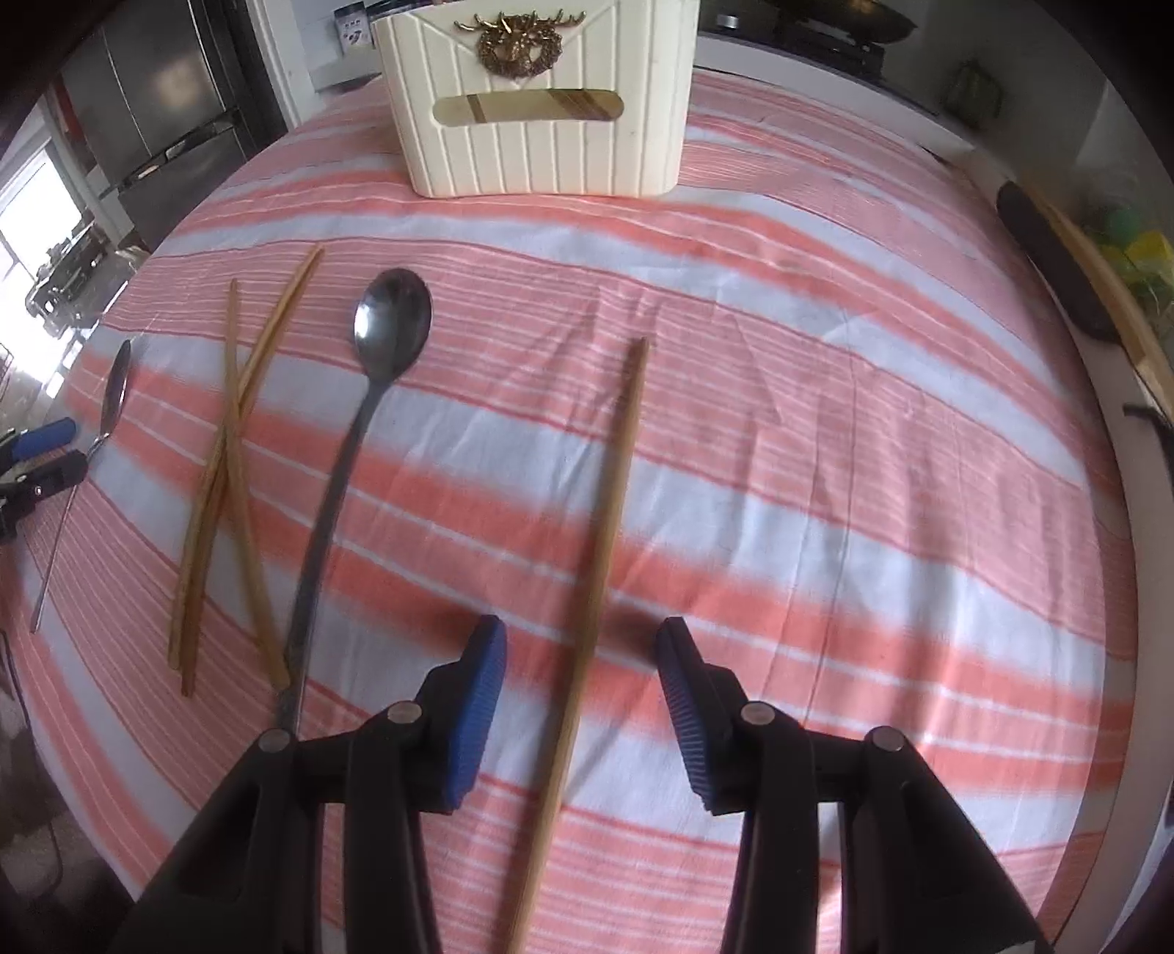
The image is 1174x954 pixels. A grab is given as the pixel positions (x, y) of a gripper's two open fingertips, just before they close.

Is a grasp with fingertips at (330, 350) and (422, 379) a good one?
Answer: No

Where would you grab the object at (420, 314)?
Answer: [[334, 365], [460, 297]]

